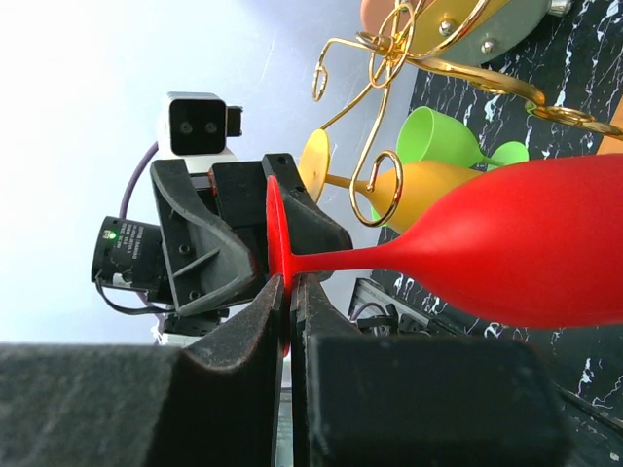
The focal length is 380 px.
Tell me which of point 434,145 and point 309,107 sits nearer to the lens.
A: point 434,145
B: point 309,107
A
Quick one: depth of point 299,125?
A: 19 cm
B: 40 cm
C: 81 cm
C
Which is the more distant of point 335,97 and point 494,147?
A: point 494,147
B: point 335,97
B
